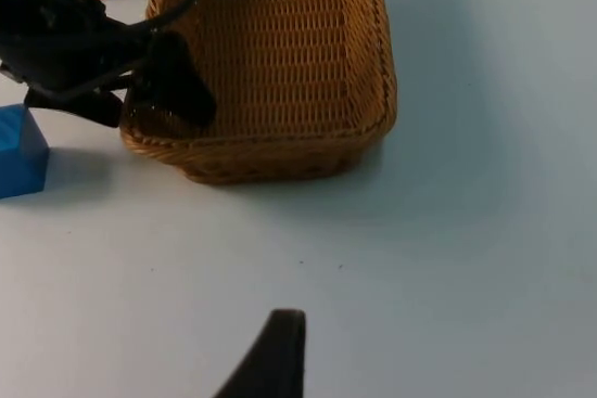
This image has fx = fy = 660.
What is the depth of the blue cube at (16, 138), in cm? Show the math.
Actual span ≈ 6.8 cm
Edge pixels: (16, 105), (16, 194)
Apparent span = 194 - 105 = 89 px
Depth = focal length × actual span / apparent span = 660 × 6.8 / 89 = 50.4 cm
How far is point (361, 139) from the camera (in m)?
0.45
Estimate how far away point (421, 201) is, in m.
0.49
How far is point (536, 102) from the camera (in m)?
0.55
